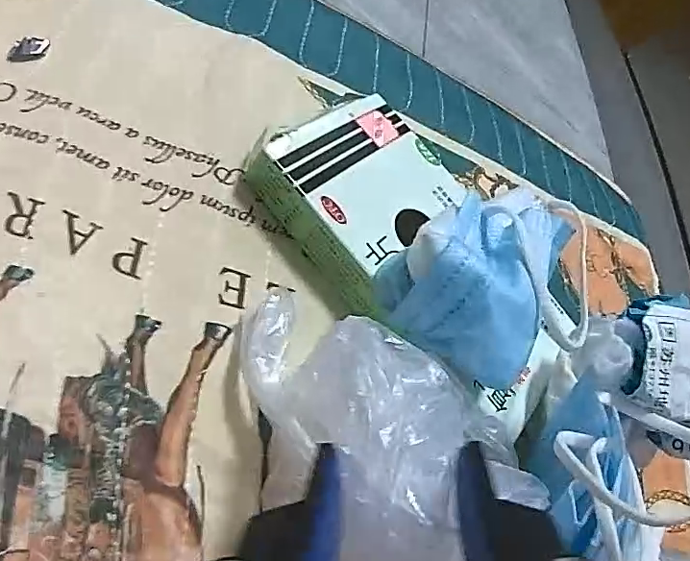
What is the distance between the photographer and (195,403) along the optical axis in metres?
0.148

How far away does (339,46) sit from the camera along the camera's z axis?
253 mm

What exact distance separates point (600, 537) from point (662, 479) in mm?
138

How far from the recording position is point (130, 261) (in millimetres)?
156

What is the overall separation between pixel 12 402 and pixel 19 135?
7.8 centimetres

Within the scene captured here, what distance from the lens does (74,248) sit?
5.81 inches

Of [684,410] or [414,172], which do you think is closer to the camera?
[684,410]

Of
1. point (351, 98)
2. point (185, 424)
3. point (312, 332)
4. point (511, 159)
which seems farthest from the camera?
point (511, 159)

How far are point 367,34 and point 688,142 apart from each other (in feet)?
2.632

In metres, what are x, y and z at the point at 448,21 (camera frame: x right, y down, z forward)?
(0.159, -0.420, 0.884)

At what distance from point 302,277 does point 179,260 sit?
0.134 ft

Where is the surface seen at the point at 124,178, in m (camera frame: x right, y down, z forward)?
(-0.066, -0.031, 0.166)

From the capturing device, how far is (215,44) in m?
0.211

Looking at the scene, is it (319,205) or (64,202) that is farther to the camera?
(319,205)

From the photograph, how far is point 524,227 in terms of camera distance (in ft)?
0.592

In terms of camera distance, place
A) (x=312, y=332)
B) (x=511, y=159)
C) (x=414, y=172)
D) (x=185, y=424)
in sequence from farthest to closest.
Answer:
(x=511, y=159), (x=414, y=172), (x=312, y=332), (x=185, y=424)

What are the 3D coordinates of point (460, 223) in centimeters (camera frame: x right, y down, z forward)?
(3.3, -1.7, 16.8)

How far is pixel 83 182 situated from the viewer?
0.157 meters

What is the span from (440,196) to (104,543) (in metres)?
0.160

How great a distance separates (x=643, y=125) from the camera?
96.0 centimetres

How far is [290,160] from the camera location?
18.2 centimetres

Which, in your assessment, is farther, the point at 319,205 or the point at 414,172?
the point at 414,172

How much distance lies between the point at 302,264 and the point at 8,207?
0.305ft
